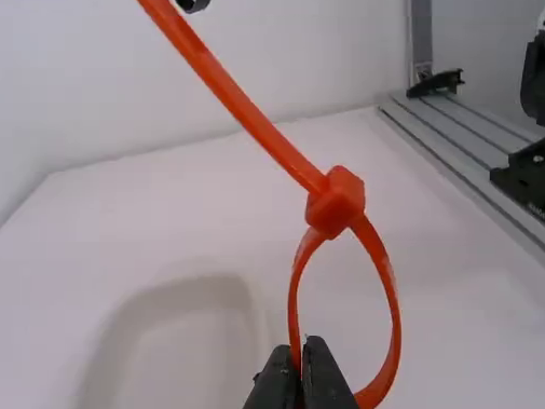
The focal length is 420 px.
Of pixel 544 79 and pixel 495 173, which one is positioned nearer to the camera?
pixel 544 79

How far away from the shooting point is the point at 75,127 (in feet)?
2.814

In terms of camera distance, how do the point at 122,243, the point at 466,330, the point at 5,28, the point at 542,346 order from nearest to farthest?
the point at 542,346 → the point at 466,330 → the point at 122,243 → the point at 5,28

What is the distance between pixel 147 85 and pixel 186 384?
642 mm

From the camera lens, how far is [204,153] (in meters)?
0.815

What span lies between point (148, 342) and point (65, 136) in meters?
0.625

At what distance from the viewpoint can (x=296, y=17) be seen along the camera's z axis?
78.3cm

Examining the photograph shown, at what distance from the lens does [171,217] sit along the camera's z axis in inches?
23.78

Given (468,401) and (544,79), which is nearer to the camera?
(468,401)

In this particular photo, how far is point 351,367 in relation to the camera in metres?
0.320

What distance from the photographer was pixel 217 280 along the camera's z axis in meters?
0.396

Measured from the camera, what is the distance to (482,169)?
19.06 inches

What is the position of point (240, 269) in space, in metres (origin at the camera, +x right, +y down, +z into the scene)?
(-0.035, 0.070, 0.460)

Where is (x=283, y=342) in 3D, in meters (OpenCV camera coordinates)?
(0.009, 0.117, 0.357)

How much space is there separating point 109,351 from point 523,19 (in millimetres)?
898

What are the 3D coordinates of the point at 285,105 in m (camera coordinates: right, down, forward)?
(0.027, -0.202, 0.862)

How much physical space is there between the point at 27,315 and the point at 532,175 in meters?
0.558

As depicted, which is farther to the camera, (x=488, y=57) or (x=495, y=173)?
(x=488, y=57)

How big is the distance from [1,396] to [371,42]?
780 millimetres

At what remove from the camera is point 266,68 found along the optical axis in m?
0.824

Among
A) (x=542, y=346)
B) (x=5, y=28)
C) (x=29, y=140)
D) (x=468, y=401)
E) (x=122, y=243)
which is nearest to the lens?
(x=468, y=401)

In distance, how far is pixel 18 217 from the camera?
2.343 ft

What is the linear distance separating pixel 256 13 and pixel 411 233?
0.531 metres
